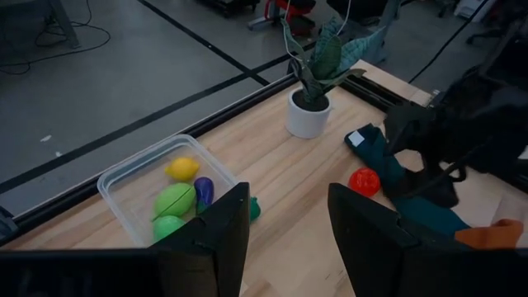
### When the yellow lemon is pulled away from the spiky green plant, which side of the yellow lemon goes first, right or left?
Left

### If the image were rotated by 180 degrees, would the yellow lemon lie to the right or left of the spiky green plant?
Right

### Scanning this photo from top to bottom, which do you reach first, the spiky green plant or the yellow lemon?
The spiky green plant

